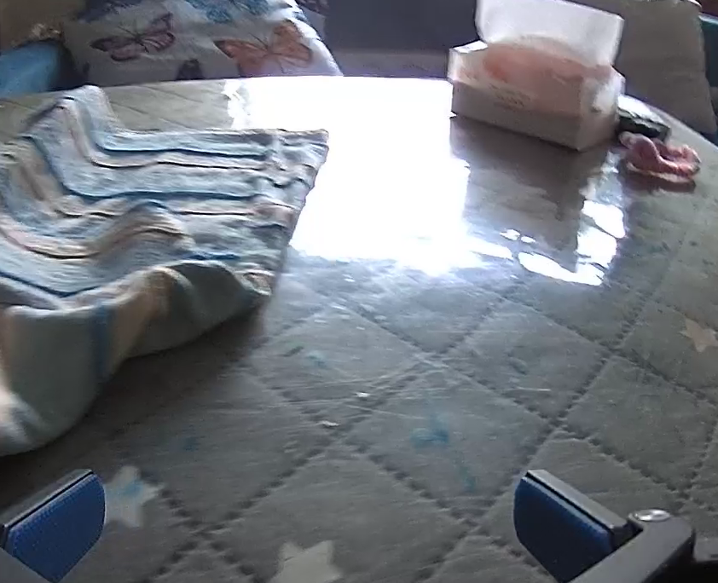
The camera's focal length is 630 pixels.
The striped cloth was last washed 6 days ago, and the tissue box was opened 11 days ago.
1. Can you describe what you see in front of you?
A striped cloth lies on the left of a shiny covered table, with a box of tissues and a small pink item towards the back right and cushions behind the table.
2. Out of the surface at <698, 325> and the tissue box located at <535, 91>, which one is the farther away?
The tissue box located at <535, 91> is further.
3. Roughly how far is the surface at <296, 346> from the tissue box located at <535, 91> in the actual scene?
It's about 11.4 inches.
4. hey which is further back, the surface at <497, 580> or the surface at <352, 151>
It would be the surface at <352, 151>.
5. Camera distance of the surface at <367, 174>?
I'd estimate 14.1 inches.
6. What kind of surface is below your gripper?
It is a table with a glossy, grey cover that has a diamond pattern and pale stars.
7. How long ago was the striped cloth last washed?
6 days ago
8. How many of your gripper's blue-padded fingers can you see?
You can see two of my blue-padded fingers.
